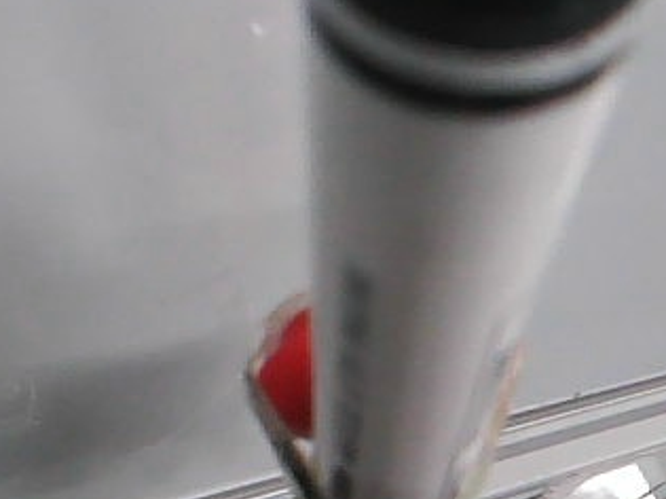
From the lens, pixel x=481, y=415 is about 8 cm away.
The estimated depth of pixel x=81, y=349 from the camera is 13 cm.
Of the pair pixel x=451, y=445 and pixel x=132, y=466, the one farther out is pixel x=132, y=466.
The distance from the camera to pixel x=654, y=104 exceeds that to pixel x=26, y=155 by 4 cm.
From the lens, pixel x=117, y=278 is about 12 cm away.
